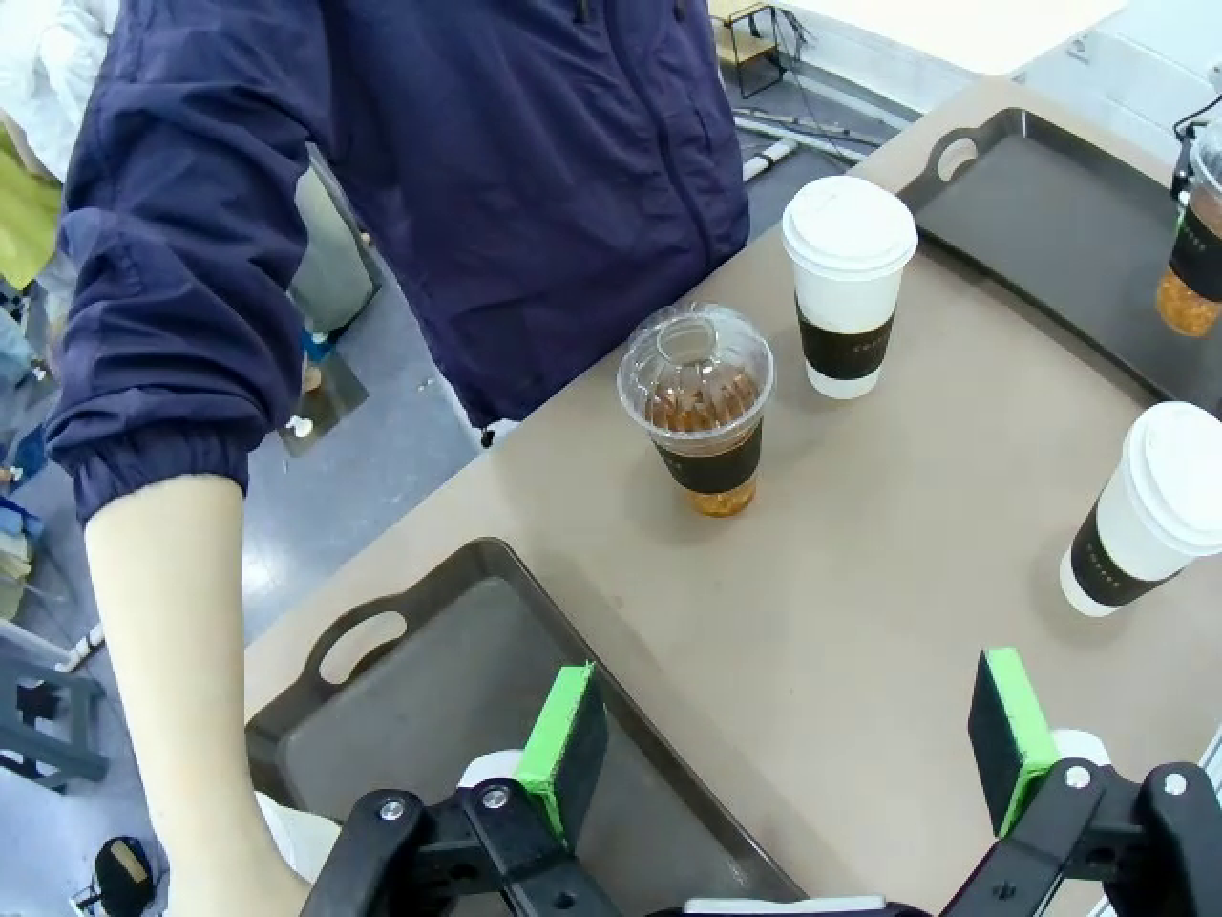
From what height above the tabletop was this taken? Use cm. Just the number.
46.7
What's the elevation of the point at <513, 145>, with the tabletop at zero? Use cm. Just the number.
21.8
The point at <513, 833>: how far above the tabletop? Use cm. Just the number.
37.2
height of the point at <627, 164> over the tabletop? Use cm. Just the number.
15.9
